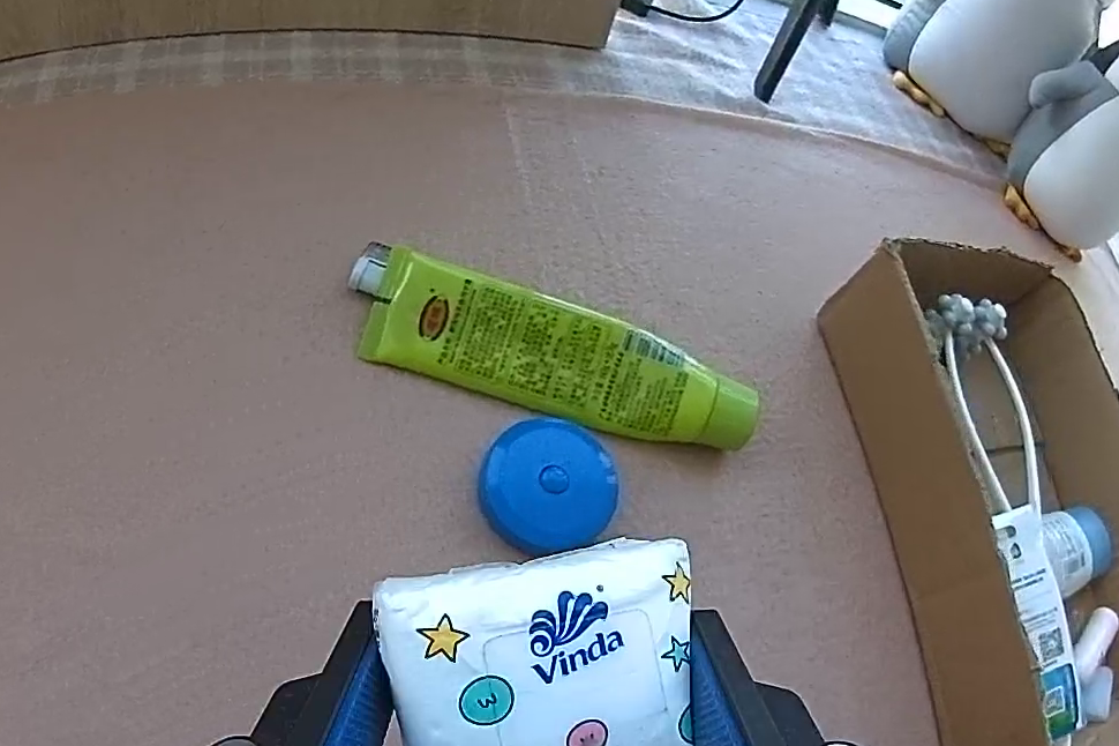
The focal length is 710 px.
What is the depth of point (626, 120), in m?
0.363
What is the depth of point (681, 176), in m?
0.355
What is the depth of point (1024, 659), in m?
0.214
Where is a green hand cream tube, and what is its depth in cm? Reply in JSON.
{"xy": [473, 330], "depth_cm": 26.4}
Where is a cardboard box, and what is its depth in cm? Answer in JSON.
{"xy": [979, 664], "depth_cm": 23.8}
